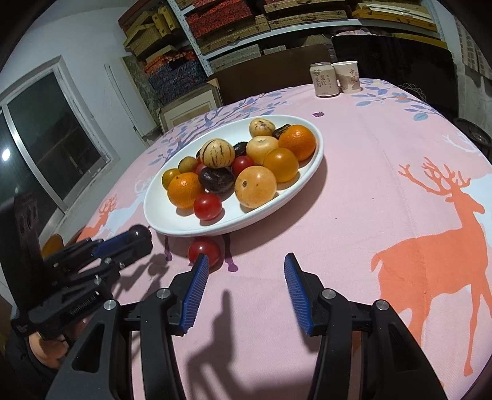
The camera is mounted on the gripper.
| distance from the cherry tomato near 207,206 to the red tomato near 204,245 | 0.045 m |
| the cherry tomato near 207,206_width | 0.031 m |
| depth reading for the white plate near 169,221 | 0.225 m |
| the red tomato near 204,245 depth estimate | 0.161 m |
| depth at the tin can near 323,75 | 0.346 m |
